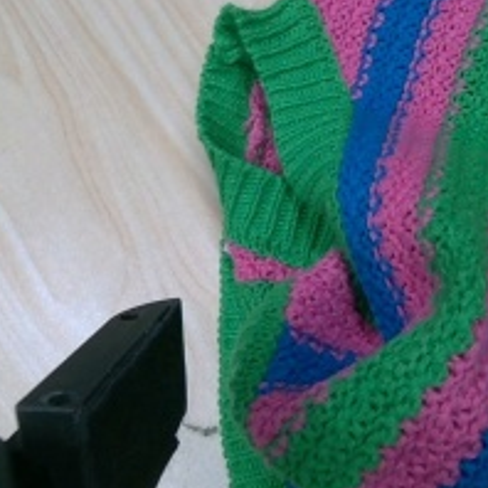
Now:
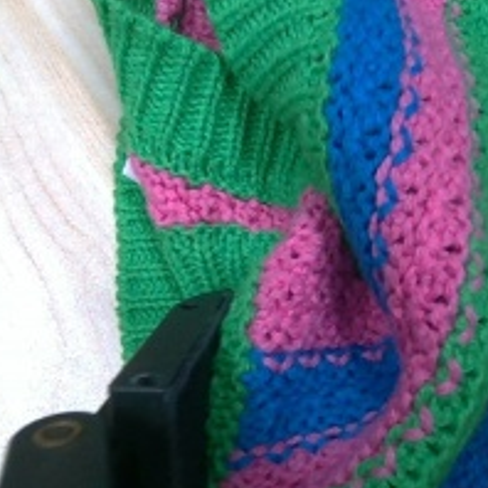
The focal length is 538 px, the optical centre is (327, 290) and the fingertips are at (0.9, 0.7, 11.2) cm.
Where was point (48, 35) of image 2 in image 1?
[183, 160]
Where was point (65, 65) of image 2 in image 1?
[193, 180]
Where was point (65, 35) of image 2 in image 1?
[194, 160]
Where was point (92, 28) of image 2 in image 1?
[207, 161]
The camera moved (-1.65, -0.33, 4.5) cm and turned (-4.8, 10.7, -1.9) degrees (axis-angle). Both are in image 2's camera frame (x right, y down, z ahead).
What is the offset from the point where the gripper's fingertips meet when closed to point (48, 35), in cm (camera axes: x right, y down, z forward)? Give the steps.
In image 1: (183, 160)
Lens distortion: small
Corrected for the turn = (183, 160) rotated by (4.8, -10.7, 1.9) degrees = (69, 93)
Parallax in y = 93 - 35 = 58 px
Pixels from centre = 93 - 290 = -197 px
Depth = (focal length · move down - pixels from centre · move ahead) / parallax = (538 · (-0.33) - (-197) · 4.5) / 58 = (-177.54 - (-886.5)) / 58 = 708.96 / 58 = 12.2 cm
Right of the camera = (x - centre x) · depth / focal length = (48 - 327) · 12.2 / 538 = -6.3 cm
Down from the camera = (y - centre y) · depth / focal length = (35 - 290) · 12.2 / 538 = -5.8 cm
Offset = (right, down, depth) - fingertips = (-6.3, -5.8, 12.2) - (0.9, 0.7, 11.2) = (-7.2, -6.5, 1.0) cm
Between the fingers? no
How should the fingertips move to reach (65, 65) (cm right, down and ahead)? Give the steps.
In image 1: (193, 180)
Lens distortion: small
Corrected for the turn = (193, 180) rotated by (4.8, -10.7, 1.9) degrees = (80, 116)
Parallax in y = 116 - 65 = 51 px
Pixels from centre = 116 - 290 = -174 px
Depth = (focal length · move down - pixels from centre · move ahead) / parallax = (538 · (-0.33) - (-174) · 4.5) / 51 = (-177.54 - (-783)) / 51 = 605.46 / 51 = 11.9 cm
Right of the camera = (x - centre x) · depth / focal length = (65 - 327) · 11.9 / 538 = -5.8 cm
Down from the camera = (y - centre y) · depth / focal length = (65 - 290) · 11.9 / 538 = -5.0 cm
Offset = (right, down, depth) - fingertips = (-5.8, -5.0, 11.9) - (0.9, 0.7, 11.2) = (-6.7, -5.7, 0.7) cm
Between the fingers? no
